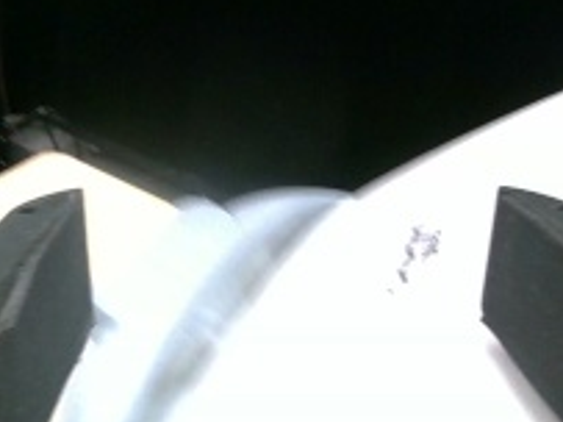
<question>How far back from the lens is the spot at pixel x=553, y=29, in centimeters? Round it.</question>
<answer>84 centimeters</answer>
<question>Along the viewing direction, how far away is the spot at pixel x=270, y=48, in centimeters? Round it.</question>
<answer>109 centimeters</answer>
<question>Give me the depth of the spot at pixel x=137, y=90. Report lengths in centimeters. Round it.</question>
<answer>132 centimeters</answer>
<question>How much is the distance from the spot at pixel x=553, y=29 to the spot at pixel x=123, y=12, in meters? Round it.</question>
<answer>0.83 meters</answer>
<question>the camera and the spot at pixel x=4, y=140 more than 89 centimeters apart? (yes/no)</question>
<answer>Yes</answer>
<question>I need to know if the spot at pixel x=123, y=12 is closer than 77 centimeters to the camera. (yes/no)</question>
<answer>No</answer>
